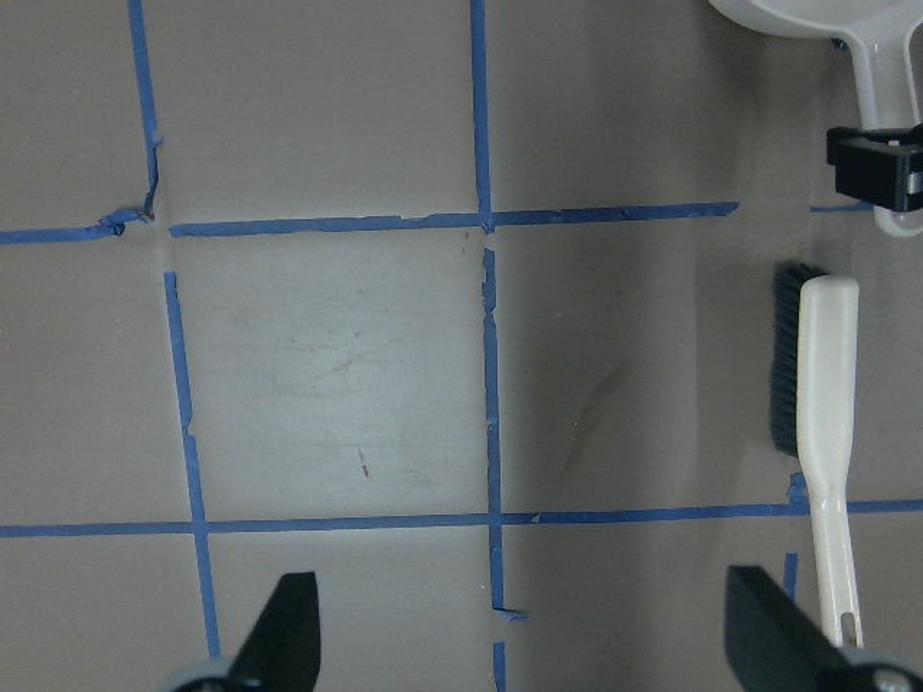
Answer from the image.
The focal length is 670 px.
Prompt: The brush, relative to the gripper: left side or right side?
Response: right

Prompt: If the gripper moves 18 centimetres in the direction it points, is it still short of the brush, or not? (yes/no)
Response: yes

